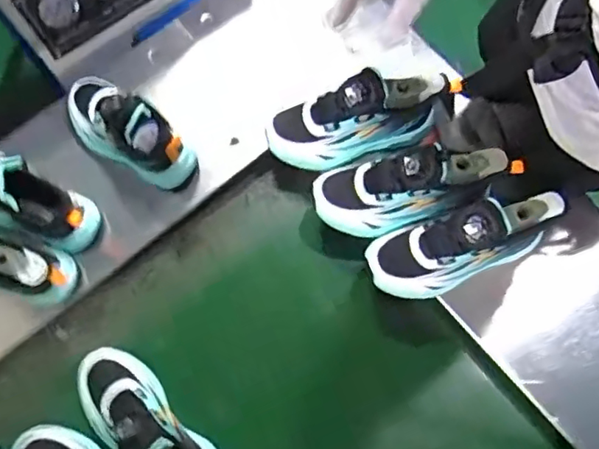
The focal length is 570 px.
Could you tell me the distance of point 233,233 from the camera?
764 millimetres

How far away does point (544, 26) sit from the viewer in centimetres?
56.4

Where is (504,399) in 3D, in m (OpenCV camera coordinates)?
(0.246, 0.211, 0.692)

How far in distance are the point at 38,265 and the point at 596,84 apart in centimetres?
59.3

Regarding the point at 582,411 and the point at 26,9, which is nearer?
the point at 582,411

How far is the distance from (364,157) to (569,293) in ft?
0.98

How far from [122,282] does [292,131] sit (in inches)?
11.55

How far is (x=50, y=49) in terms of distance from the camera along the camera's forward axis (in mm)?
854

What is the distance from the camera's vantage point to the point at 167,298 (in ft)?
2.46

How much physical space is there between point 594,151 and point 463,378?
1.014 ft

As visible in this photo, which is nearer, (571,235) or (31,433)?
(31,433)

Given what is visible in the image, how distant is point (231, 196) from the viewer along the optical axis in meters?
0.76

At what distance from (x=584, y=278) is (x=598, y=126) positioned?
228mm

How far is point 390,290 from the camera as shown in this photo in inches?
26.34

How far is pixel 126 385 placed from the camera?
63.8cm

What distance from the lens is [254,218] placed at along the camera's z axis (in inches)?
30.14

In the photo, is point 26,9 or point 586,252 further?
point 26,9

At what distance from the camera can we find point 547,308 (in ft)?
2.30

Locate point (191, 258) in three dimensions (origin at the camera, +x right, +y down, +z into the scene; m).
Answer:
(-0.145, 0.046, 0.754)

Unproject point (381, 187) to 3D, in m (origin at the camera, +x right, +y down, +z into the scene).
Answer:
(0.095, -0.043, 0.664)

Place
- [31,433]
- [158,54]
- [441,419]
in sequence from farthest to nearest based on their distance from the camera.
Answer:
[158,54], [441,419], [31,433]

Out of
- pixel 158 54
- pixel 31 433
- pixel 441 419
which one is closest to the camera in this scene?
pixel 31 433

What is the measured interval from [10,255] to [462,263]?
1.652 ft
